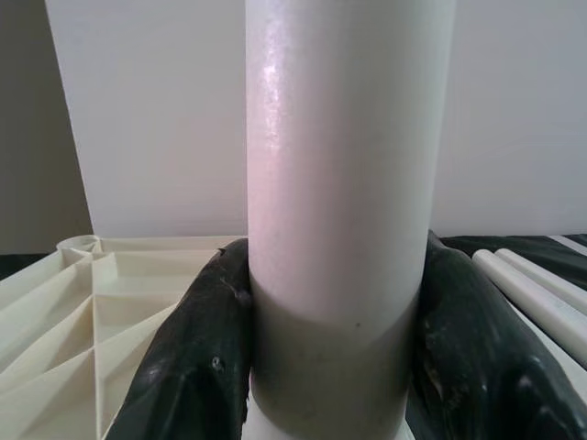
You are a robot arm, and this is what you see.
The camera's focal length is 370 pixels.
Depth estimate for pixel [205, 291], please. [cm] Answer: approximately 6.8cm
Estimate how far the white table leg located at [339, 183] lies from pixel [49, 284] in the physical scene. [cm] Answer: approximately 43.4cm
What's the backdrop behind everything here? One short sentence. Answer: There's a plain, pale upright panel at the back, with a darker grey area at the far left.
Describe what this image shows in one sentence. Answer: Two black gripper fingers are around a thick white cylinder, with a cream ribbed plastic piece on the left, white rods on the right and a pale panel behind.
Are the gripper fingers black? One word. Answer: Yes
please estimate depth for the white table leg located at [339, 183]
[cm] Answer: approximately 5.9cm
